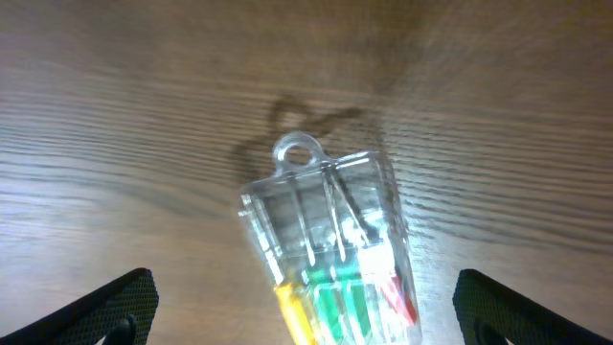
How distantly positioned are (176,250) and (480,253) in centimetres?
16.4

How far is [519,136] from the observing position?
0.13 meters

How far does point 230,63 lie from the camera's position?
127 mm

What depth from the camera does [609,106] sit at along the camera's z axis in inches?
4.84

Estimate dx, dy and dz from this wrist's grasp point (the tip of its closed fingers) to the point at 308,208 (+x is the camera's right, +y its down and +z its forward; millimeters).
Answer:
(3, -17, 55)

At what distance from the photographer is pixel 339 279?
6.09 inches

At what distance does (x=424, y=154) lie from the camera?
0.14 metres

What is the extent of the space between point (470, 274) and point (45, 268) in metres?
0.23

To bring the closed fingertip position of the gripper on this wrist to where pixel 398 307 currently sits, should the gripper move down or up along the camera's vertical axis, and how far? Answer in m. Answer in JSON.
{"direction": "down", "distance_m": 0.031}

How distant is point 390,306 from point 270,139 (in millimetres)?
99

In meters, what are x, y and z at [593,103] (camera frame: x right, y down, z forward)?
(0.116, -0.027, 0.123)

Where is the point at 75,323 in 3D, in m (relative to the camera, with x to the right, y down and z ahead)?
(-0.047, 0.031, 0.064)

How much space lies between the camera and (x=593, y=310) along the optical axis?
0.17m

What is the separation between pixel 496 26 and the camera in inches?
4.47

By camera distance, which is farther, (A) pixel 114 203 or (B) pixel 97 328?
(A) pixel 114 203

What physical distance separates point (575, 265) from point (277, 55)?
0.594ft

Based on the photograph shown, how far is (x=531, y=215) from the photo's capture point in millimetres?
147

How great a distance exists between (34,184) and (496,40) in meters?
0.23

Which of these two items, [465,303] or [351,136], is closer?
[465,303]

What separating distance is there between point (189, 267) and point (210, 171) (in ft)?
0.22

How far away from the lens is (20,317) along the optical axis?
0.707 feet

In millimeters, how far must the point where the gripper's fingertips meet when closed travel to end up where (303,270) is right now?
64

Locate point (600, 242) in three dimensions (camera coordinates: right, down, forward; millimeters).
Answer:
(145, 35, 151)

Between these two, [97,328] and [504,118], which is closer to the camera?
[97,328]

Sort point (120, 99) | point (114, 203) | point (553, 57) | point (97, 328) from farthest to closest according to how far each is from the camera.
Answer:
point (114, 203) → point (120, 99) → point (553, 57) → point (97, 328)

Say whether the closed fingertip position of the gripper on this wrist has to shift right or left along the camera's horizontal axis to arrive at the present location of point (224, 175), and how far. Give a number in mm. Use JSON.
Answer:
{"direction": "left", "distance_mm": 38}

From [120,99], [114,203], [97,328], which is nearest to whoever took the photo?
[97,328]
